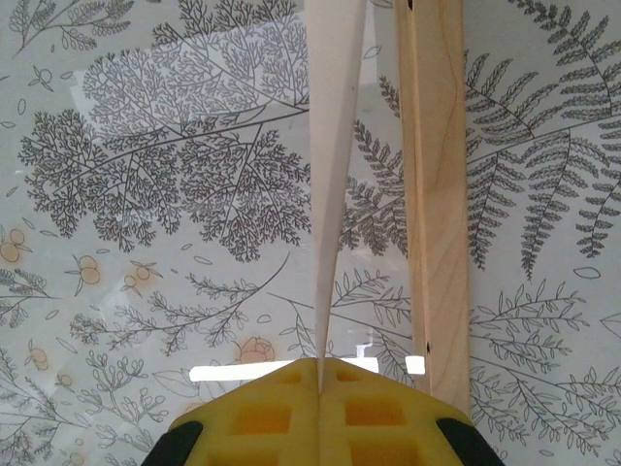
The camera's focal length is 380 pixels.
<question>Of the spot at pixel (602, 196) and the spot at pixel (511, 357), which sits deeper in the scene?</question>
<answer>the spot at pixel (511, 357)</answer>
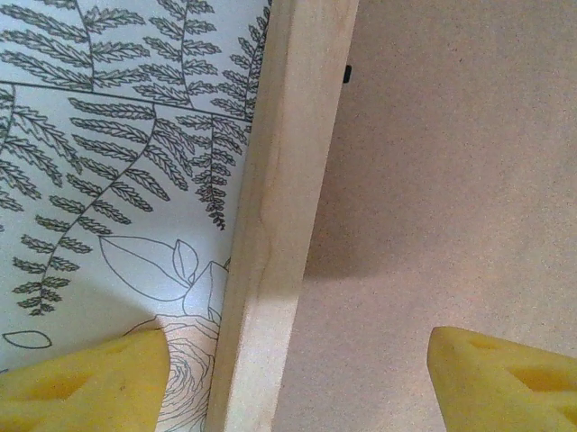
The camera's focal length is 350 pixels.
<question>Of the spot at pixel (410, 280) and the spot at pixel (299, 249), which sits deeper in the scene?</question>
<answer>the spot at pixel (410, 280)</answer>
